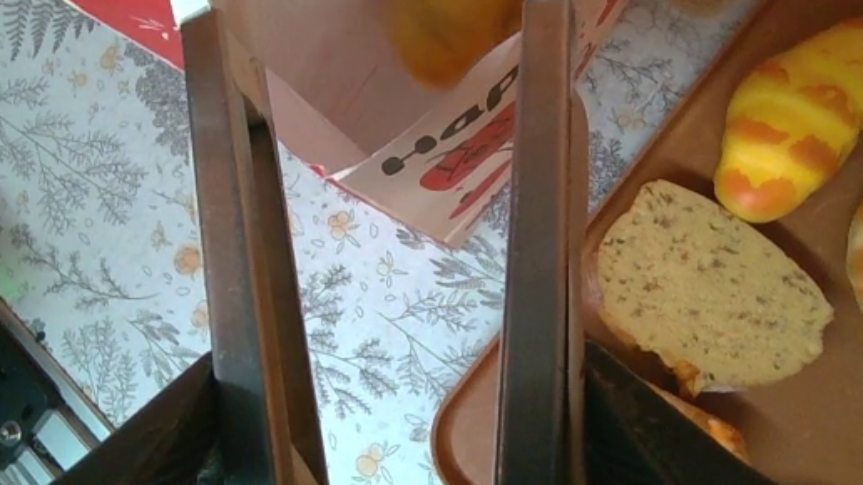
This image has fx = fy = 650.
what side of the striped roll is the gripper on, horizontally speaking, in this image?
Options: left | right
left
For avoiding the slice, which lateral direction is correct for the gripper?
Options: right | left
left
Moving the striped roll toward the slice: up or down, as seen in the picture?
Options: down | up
down
